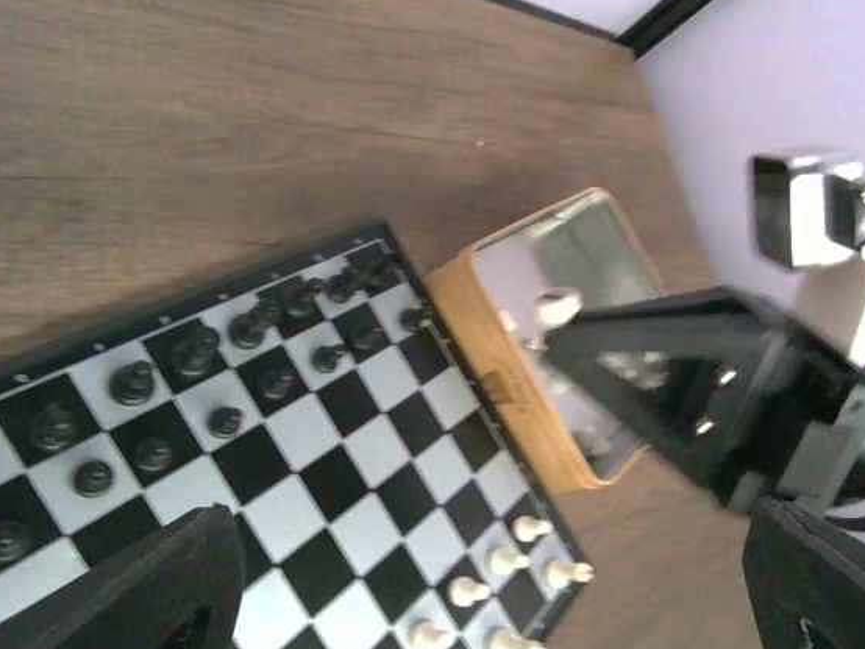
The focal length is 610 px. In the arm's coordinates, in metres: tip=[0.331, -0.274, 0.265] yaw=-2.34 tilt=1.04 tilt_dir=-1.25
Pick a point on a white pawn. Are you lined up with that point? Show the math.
White pawn: pixel (526, 529)
Going straight down, the gripper lands at: (151, 583)
Error right in the image ~ 0.206 m
Error up in the image ~ 0.034 m
Image right, in the arm's axes = (cos(yaw), sin(yaw)) = (cos(-2.34), sin(-2.34)) = (-0.696, -0.718)
Image up, in the arm's axes = (-sin(yaw), cos(yaw)) = (0.718, -0.696)
Move = error right * image right + error up * image up = 0.206 * (-0.696, -0.718) + 0.034 * (0.718, -0.696) = (-0.119, -0.172) m
Target = tip + move = (0.331, -0.274) + (-0.119, -0.172) = (0.212, -0.446) m
Distance to move = sqrt((-0.119)**2 + (-0.172)**2) = 0.209 m
Lined up (within 0.02 m)? 0.209 >= 0.02, so no
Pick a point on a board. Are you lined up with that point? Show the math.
Board: pixel (375, 482)
Going straight down, the gripper lands at: (151, 583)
Error right in the image ~ 0.101 m
Error up in the image ~ 0.054 m
Image right, in the arm's axes = (cos(yaw), sin(yaw)) = (cos(-2.34), sin(-2.34)) = (-0.696, -0.718)
Image up, in the arm's axes = (-sin(yaw), cos(yaw)) = (0.718, -0.696)
Move = error right * image right + error up * image up = 0.101 * (-0.696, -0.718) + 0.054 * (0.718, -0.696) = (-0.032, -0.110) m
Target = tip + move = (0.331, -0.274) + (-0.032, -0.110) = (0.299, -0.384) m
Distance to move = sqrt((-0.032)**2 + (-0.110)**2) = 0.115 m
Lined up (within 0.02 m)? 0.115 >= 0.02, so no
